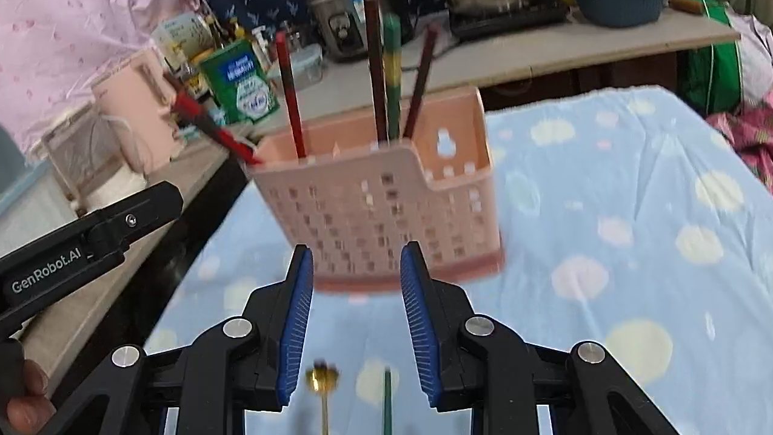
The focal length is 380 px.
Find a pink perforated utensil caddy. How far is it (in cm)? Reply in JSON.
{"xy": [354, 200], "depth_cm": 27.7}
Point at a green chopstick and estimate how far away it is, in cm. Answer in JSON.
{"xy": [388, 419], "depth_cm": 21.8}
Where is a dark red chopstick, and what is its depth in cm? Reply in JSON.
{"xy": [371, 11], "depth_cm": 18.6}
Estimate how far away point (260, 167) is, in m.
0.283
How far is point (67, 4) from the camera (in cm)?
69.4
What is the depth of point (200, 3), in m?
1.254
